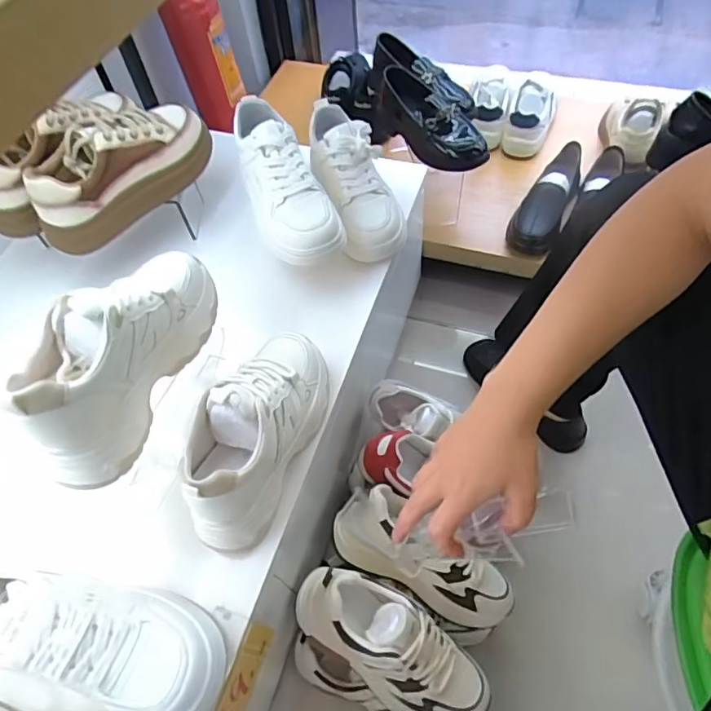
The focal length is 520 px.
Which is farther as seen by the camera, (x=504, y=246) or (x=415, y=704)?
(x=504, y=246)

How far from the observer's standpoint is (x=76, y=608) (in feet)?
1.36

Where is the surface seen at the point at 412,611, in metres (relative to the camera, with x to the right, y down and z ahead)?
(0.060, 0.270, 0.552)

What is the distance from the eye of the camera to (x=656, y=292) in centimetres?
38.2

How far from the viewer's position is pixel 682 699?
602 millimetres

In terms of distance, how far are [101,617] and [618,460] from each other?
73.7 centimetres

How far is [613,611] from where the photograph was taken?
2.449 ft

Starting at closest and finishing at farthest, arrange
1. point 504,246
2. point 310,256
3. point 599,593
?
point 310,256, point 599,593, point 504,246

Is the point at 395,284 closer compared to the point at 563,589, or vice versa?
the point at 563,589

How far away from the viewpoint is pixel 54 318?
1.351ft

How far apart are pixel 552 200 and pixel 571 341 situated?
56.9 centimetres

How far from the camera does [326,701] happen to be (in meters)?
0.66

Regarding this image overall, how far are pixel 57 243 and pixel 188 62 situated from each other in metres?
0.59

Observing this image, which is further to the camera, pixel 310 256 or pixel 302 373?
pixel 310 256

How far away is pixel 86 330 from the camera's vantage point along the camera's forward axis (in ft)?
1.36

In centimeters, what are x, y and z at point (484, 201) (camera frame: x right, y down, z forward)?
(24.9, -29.6, 100.3)

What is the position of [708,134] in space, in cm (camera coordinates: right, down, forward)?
(52.5, -32.9, 77.5)

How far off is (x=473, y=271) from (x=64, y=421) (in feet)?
2.53

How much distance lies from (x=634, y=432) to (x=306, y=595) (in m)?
0.56

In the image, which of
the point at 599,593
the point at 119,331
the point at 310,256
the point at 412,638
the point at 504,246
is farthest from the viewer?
the point at 504,246

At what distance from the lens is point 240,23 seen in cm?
123.2

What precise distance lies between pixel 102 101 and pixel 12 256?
23.6 centimetres

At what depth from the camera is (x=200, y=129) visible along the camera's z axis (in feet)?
2.31
